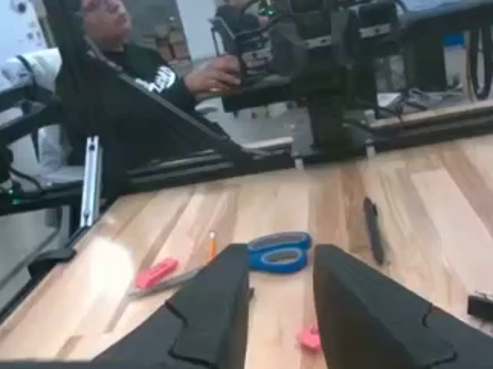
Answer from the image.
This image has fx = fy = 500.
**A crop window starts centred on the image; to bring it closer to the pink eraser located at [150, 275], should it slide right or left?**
Left

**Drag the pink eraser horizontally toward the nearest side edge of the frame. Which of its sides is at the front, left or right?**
Left

